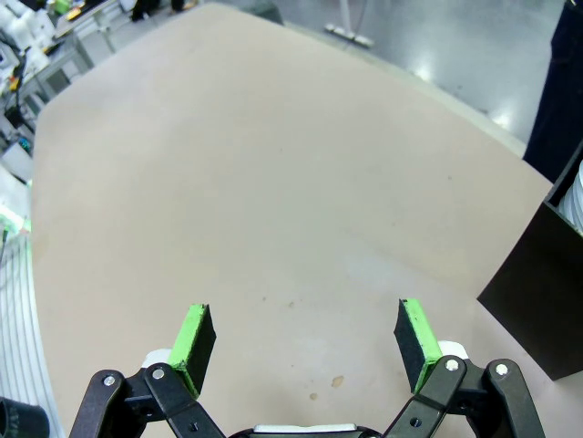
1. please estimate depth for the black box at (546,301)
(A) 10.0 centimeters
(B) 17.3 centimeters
(B)
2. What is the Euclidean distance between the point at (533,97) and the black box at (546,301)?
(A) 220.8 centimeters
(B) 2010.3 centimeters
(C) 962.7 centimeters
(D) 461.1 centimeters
(A)
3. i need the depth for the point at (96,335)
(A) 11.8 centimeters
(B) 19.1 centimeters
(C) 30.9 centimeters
(C)
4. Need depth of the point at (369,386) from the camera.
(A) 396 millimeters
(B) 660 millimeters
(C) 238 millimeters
(C)
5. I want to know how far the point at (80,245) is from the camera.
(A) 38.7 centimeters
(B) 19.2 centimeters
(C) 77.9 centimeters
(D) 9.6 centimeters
(A)
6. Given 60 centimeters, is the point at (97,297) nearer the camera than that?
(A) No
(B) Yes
(B)
